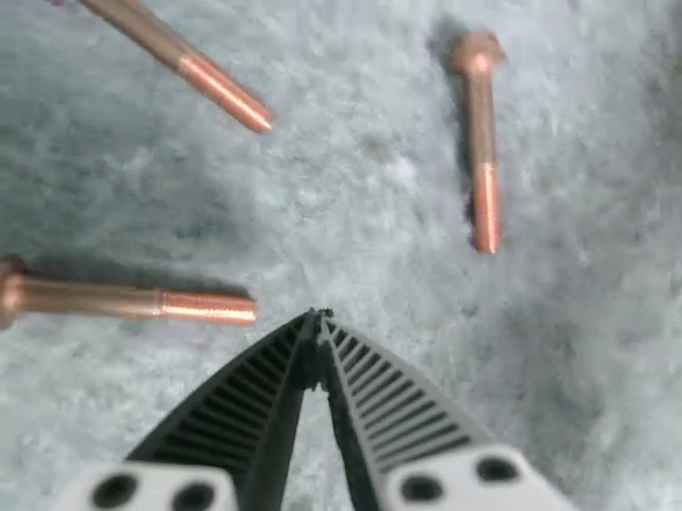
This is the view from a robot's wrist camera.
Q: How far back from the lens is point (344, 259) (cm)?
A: 16.4 centimetres
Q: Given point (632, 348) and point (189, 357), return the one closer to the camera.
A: point (189, 357)
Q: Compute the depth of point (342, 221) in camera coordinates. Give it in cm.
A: 16.4 centimetres
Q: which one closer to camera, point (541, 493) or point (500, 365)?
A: point (541, 493)
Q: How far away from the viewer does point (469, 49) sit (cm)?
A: 16.8 centimetres
